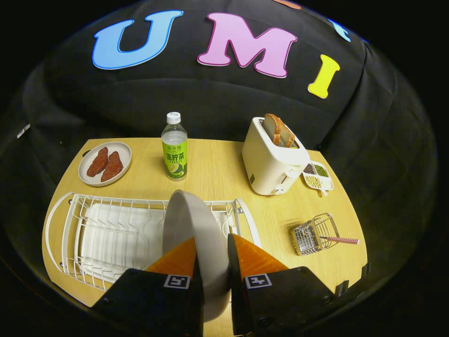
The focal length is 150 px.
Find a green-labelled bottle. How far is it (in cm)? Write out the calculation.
Location: (174, 147)
Endpoints: (162, 145), (187, 145)
Size in pixels = 187 - 162 = 25 px
True size ≈ 5.8 cm
Distance from the camera = focal length · true size / size in pixels = 150 · 5.8 / 25 = 34.8 cm
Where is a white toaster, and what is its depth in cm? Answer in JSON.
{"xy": [272, 161], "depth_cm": 33.6}
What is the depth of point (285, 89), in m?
0.498
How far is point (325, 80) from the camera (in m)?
0.453
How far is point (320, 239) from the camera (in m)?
0.250
